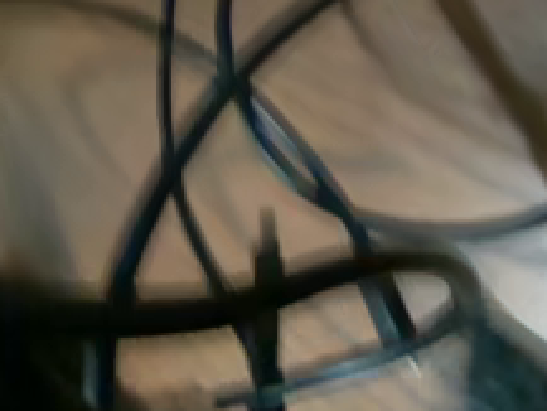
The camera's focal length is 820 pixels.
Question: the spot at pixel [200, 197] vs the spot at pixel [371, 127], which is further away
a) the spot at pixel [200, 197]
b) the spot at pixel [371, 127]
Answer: a

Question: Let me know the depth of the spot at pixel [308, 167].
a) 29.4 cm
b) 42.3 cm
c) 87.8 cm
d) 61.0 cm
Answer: a

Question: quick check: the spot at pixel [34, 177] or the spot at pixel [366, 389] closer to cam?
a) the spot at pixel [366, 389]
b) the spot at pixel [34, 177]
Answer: a

